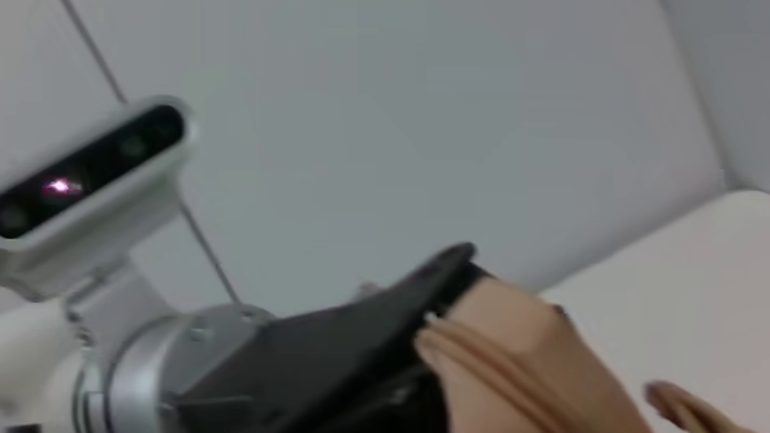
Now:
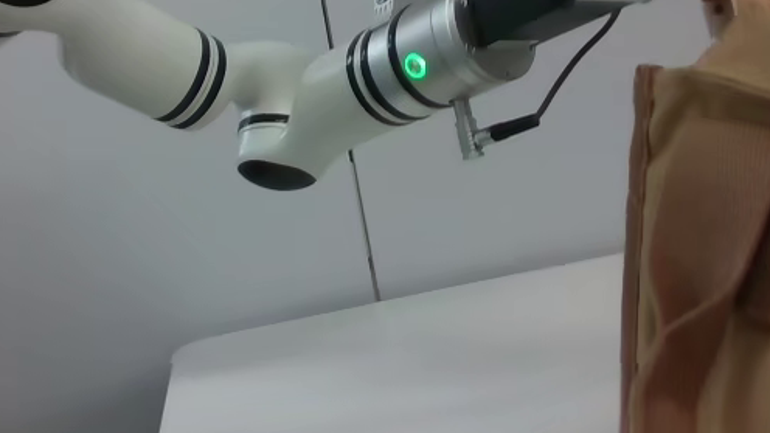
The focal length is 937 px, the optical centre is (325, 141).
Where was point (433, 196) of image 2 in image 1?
[333, 274]
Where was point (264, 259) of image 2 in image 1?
hidden
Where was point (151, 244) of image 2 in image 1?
hidden
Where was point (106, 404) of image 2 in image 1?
out of view
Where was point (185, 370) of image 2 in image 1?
out of view
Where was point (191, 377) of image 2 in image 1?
out of view
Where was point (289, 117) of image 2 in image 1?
out of view
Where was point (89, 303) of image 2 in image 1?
out of view
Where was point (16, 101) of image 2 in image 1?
out of view
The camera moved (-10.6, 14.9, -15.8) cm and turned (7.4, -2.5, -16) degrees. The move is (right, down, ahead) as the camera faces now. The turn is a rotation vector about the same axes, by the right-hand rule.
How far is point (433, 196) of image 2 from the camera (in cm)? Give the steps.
Same point in image 1: (333, 274)
Lens distortion: small
Without the rotation = (333, 274) rotated by (-7.4, 2.5, 16) degrees = (319, 402)
Disparity in y = 402 − 196 = 206 px
Pixels from centre = 402 − 141 = 261 px
Depth = (focal length × move down − pixels from centre × move ahead) ÷ disparity = (937 × 14.9 − 261 × (-15.8)) ÷ 206 = (13961.3 − (-4123.8)) ÷ 206 = 18085.1 ÷ 206 = 87.8 cm
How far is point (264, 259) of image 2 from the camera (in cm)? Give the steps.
Same point in image 1: hidden, so can't triangulate
Estimated depth ≈ 87.0 cm
